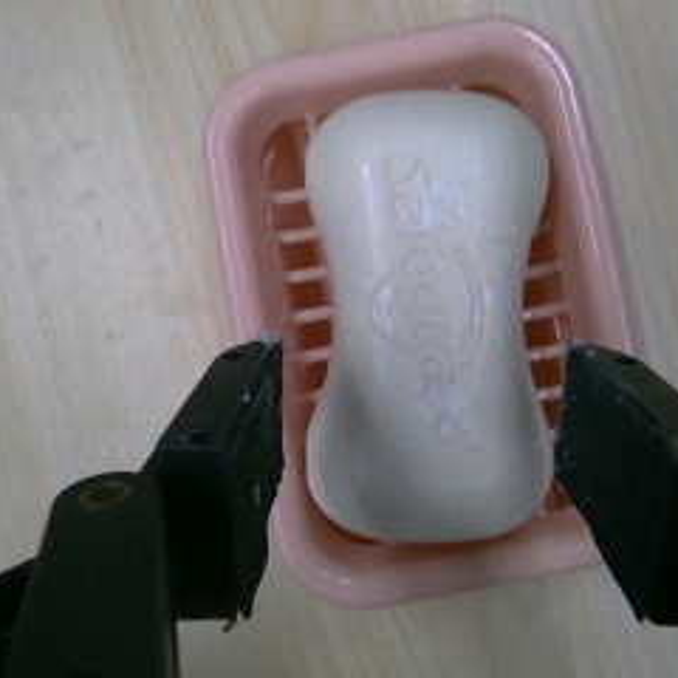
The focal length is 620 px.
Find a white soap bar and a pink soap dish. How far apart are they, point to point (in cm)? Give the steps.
White soap bar: at (430, 450), depth: about 11.5 cm
Pink soap dish: at (492, 57), depth: about 13.4 cm
Difference across the image: about 8.4 cm
Depth difference = 13.4 - 11.5 = 1.9 cm
Distance = sqrt(difference across the image^2 + depth difference^2) = sqrt(8.4^2 + 1.9^2) = 8.6 cm
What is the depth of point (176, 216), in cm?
16.7
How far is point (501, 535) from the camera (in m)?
0.133
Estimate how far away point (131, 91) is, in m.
0.168
